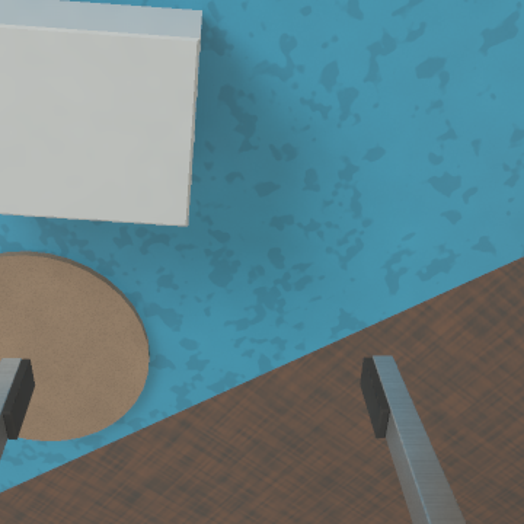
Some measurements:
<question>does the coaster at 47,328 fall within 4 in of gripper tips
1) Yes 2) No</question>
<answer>2</answer>
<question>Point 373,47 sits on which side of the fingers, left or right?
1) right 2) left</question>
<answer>1</answer>
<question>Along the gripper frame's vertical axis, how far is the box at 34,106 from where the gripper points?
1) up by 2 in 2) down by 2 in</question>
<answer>1</answer>
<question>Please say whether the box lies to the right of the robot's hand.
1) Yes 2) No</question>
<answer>2</answer>
